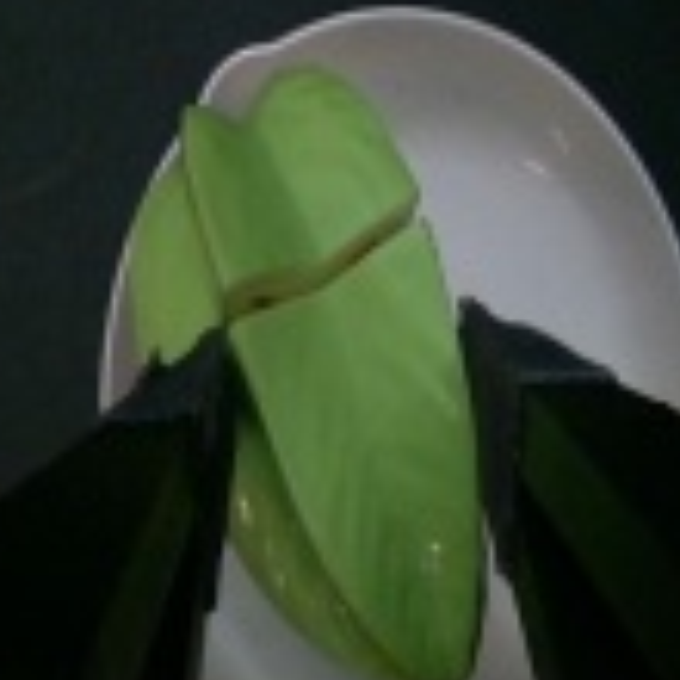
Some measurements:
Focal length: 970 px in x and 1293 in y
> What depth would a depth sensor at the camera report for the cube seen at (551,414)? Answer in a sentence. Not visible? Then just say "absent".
absent
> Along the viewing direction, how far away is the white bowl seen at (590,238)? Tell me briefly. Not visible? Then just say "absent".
8.8in, roughly.
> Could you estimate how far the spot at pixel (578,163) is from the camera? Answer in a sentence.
I'd estimate 8.7in.
